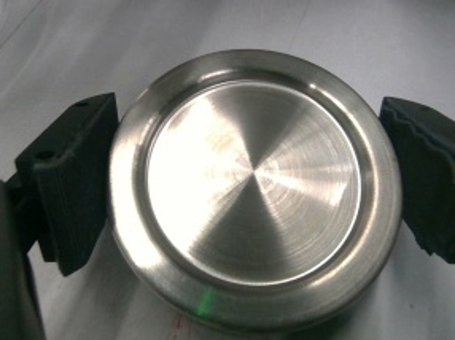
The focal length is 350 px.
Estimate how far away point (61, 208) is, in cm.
7.2
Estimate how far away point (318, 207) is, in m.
0.076
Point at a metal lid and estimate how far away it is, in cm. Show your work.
Position in the image: (255, 177)
Edge pixels: (112, 190), (400, 190)
Apparent span = 400 − 112 = 288 px
Physical span ≈ 6.4 cm
Distance = focal length × physical span / apparent span = 350 × 6.4 / 288 = 7.8 cm
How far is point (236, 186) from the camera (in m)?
0.077
